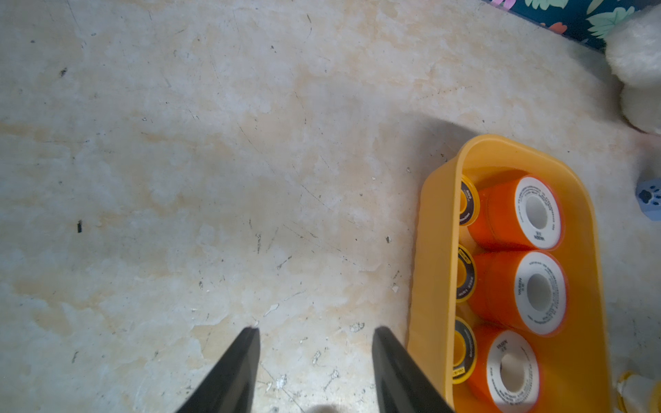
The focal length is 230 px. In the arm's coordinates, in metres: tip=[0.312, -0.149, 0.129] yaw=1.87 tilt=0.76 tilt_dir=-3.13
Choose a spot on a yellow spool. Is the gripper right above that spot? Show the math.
Yellow spool: at (464, 356)
Going straight down, the gripper lands at: (287, 302)
Offset right in the image ≈ 0.159 m
Offset up in the image ≈ -0.047 m
Image right, in the arm's axes = (cos(yaw), sin(yaw)) = (cos(1.87), sin(1.87)) = (-0.295, 0.956)
Image up, in the arm's axes = (-sin(yaw), cos(yaw)) = (-0.956, -0.295)
Move = offset right * image right + offset up * image up = 0.159 * (-0.295, 0.956) + (-0.047) * (-0.956, -0.295) = (-0.002, 0.166) m
Goal = tip + move = (0.312, -0.149) + (-0.002, 0.166) = (0.310, 0.017) m
Distance to move = sqrt((-0.002)^2 + 0.166^2) = 0.166 m
Lined up (within 0.02 m)? 0.166 >= 0.02, so no
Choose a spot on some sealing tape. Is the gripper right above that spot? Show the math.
Sealing tape: at (520, 220)
Going straight down, the gripper lands at: (287, 302)
Offset right in the image ≈ 0.209 m
Offset up in the image ≈ 0.066 m
Image right, in the arm's axes = (cos(yaw), sin(yaw)) = (cos(1.87), sin(1.87)) = (-0.295, 0.956)
Image up, in the arm's axes = (-sin(yaw), cos(yaw)) = (-0.956, -0.295)
Move = offset right * image right + offset up * image up = 0.209 * (-0.295, 0.956) + 0.066 * (-0.956, -0.295) = (-0.125, 0.180) m
Goal = tip + move = (0.312, -0.149) + (-0.125, 0.180) = (0.187, 0.031) m
Distance to move = sqrt((-0.125)^2 + 0.180^2) = 0.219 m
Lined up (within 0.02 m)? 0.219 >= 0.02, so no
